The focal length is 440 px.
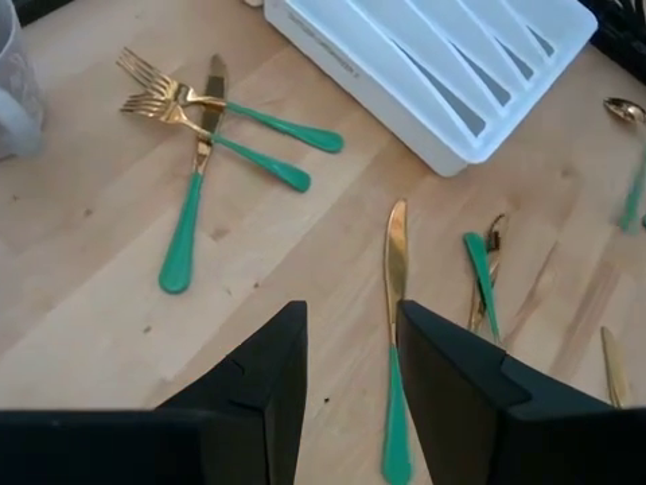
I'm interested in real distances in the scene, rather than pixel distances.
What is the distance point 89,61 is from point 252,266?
0.754 ft

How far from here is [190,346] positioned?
30.9 centimetres

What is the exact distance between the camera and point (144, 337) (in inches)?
11.91

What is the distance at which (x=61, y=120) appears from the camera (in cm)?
34.4

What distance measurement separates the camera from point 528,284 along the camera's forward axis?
406mm

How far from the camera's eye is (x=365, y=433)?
0.320 m

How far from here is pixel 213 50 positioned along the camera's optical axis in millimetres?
408

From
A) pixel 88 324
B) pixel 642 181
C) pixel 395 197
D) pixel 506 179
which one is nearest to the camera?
pixel 88 324

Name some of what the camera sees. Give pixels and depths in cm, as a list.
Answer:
- knife [395,270]: 37.4 cm
- tray [440,68]: 46.8 cm

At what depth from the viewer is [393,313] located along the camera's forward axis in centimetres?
36.0

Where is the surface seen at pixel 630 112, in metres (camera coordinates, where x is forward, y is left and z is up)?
(0.526, -0.365, 0.154)

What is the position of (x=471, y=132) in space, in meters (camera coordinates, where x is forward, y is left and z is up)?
(0.450, -0.152, 0.112)

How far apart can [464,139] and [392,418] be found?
267 millimetres

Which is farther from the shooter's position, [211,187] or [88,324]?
[211,187]

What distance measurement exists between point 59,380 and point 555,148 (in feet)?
1.677

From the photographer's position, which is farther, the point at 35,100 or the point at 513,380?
the point at 35,100

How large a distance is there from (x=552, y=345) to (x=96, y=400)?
0.369 meters

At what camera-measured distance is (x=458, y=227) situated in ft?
1.344
